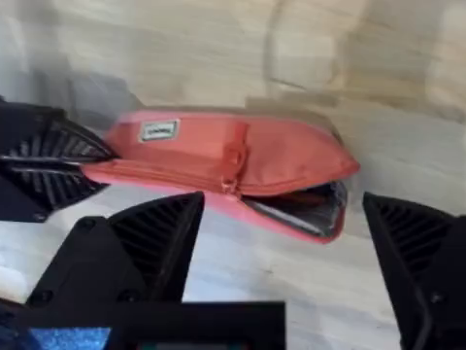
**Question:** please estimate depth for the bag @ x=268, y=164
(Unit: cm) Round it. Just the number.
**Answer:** 27

